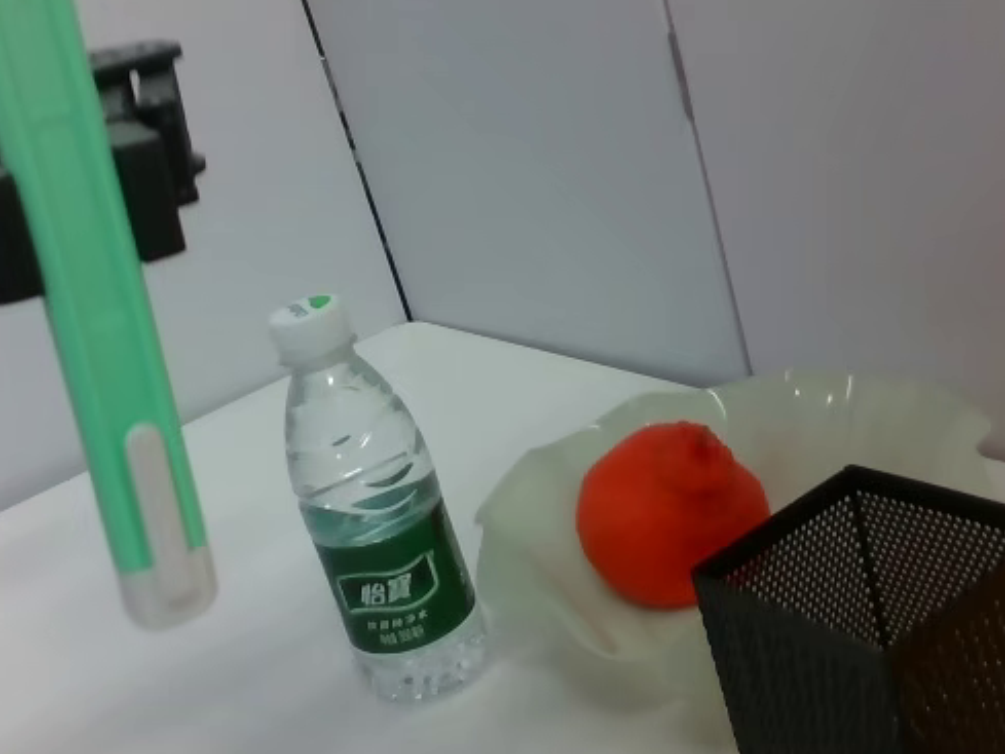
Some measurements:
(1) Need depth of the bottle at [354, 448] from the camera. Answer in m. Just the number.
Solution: 0.504
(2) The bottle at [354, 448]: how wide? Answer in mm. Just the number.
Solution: 57
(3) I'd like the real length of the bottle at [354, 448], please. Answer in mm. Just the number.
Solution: 178
